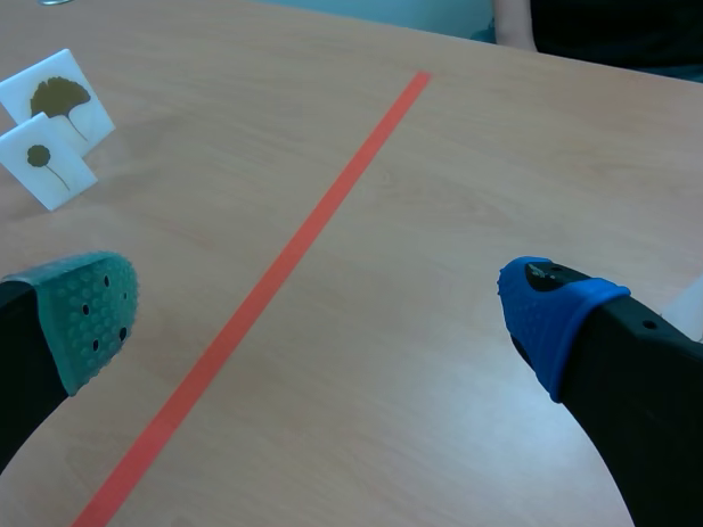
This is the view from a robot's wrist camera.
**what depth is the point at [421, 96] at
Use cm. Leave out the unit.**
52.2

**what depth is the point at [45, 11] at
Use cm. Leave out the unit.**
73.7

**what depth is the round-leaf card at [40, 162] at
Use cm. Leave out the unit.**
42.8

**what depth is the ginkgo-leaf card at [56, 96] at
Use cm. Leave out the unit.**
45.8

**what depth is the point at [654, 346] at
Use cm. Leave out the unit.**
6.7

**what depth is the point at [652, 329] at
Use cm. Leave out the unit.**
7.2

